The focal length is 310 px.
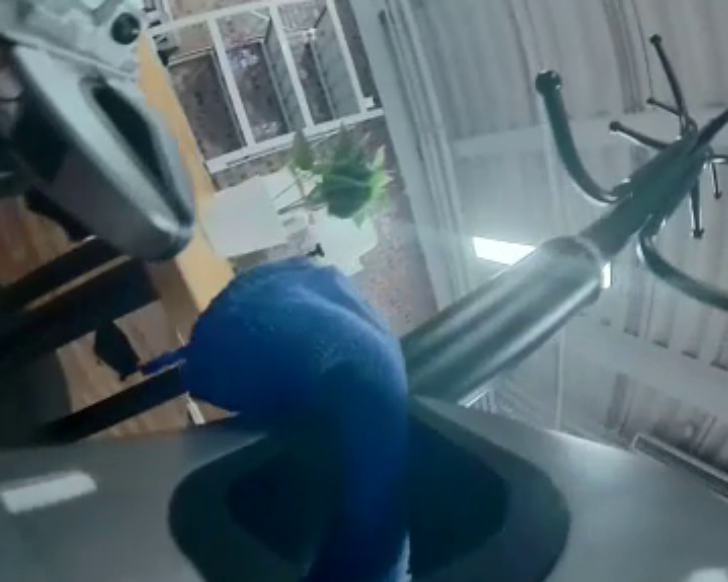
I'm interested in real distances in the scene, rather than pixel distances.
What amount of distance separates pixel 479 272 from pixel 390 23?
2646 mm

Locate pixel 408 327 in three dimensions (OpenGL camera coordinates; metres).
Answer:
(0.518, -0.432, -3.572)

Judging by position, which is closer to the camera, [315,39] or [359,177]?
[359,177]

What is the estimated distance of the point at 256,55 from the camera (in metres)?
2.011

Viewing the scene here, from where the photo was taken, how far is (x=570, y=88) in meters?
1.533

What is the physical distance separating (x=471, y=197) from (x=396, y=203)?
79.2 cm

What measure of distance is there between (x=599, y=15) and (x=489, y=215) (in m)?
1.995

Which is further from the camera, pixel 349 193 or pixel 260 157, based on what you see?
pixel 260 157

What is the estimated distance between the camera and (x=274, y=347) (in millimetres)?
87

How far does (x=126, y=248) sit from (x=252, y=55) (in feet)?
9.153

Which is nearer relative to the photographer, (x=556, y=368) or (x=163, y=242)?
(x=163, y=242)

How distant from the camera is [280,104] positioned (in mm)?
2242

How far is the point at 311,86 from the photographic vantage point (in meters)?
2.279

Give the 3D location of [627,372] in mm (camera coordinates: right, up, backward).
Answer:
(1980, -685, -1883)

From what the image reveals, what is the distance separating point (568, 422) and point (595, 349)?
1261mm

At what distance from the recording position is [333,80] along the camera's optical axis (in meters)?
2.111

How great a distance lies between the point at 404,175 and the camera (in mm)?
2880

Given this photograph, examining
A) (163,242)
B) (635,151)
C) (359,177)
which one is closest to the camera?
(163,242)

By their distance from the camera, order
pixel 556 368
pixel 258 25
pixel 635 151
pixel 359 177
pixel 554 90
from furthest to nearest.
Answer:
pixel 556 368, pixel 258 25, pixel 635 151, pixel 359 177, pixel 554 90

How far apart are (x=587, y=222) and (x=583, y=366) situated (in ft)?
5.034

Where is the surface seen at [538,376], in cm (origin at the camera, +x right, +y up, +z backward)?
(206.7, -107.2, -336.3)

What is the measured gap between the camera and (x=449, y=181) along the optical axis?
2.644m

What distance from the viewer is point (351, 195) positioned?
423 mm
